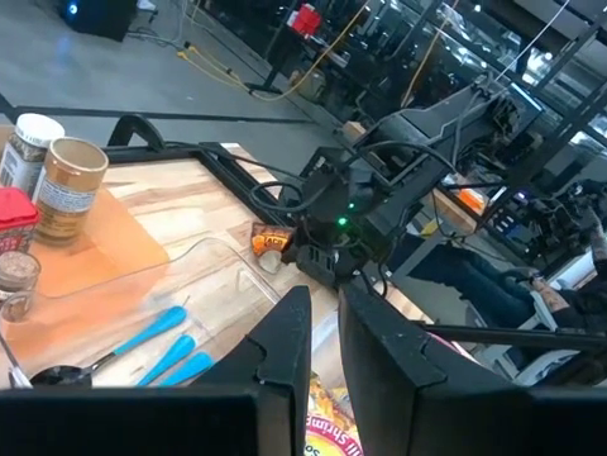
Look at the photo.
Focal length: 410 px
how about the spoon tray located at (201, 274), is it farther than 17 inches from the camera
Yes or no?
yes
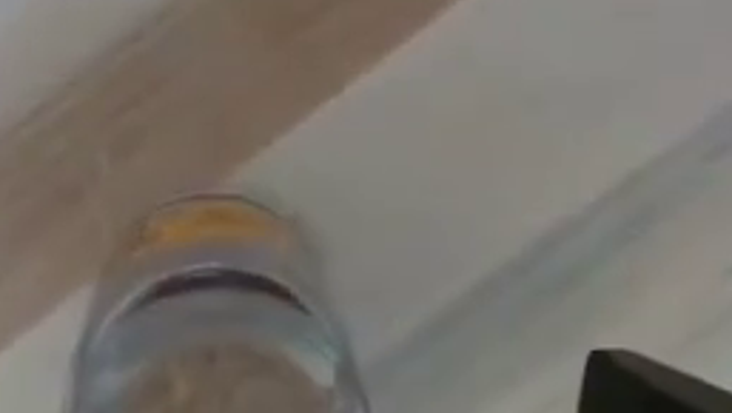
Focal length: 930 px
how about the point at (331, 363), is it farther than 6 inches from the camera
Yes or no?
no
